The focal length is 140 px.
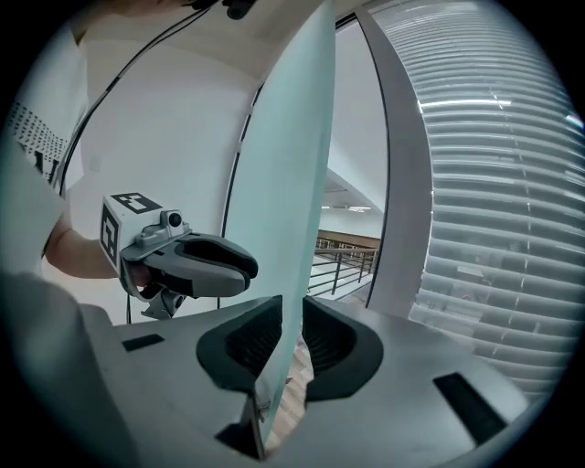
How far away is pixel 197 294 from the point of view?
0.326ft

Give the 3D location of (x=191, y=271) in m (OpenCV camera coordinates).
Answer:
(-0.088, 0.035, 0.101)

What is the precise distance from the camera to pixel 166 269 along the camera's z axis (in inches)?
3.66

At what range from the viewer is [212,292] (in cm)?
10.5

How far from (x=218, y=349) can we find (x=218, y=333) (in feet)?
0.034

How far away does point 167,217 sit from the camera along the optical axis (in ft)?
0.436

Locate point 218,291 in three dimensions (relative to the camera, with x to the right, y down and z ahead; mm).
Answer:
(-65, 52, 107)

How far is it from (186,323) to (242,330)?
0.097ft

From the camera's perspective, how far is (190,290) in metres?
0.097

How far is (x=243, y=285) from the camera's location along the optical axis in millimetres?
114

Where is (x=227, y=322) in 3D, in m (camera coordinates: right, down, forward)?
(-0.034, 0.047, 0.060)

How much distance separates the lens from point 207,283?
104 millimetres

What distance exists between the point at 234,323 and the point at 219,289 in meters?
0.058

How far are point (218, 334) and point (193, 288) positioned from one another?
7.1 centimetres

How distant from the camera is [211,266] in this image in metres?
0.112

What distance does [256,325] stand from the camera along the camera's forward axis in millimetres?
71
